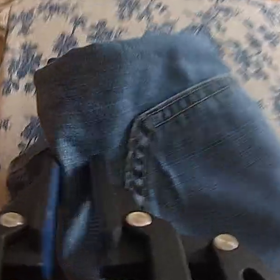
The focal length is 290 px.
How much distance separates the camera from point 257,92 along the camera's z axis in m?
0.266

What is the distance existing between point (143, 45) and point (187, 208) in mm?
84

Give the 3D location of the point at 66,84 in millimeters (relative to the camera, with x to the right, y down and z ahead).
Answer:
(-33, -25, 125)

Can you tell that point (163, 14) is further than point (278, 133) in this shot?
Yes

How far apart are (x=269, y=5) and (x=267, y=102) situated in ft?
0.800

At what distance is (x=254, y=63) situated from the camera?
0.965 ft

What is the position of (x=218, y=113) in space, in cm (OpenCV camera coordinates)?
(4.1, -1.2, 14.2)

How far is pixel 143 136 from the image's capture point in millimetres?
128

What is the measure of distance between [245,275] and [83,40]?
0.834ft

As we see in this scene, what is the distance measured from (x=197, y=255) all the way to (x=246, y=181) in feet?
0.246

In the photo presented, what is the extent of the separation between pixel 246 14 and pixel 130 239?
0.381 meters

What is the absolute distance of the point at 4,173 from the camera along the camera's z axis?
0.568 ft

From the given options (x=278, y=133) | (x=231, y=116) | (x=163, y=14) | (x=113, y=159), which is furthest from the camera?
(x=163, y=14)

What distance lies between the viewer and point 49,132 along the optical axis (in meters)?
0.119

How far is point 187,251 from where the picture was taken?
73 millimetres

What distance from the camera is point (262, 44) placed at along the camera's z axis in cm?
32.3

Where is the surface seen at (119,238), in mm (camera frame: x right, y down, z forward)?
(-5, 28, 77)

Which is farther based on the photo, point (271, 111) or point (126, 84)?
point (271, 111)

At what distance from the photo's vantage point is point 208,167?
5.22 inches

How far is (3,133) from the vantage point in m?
0.190

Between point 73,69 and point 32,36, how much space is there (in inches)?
6.49

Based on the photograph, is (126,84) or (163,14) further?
(163,14)

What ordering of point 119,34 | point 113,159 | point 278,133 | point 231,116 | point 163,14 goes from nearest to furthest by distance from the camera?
point 113,159 → point 231,116 → point 278,133 → point 119,34 → point 163,14
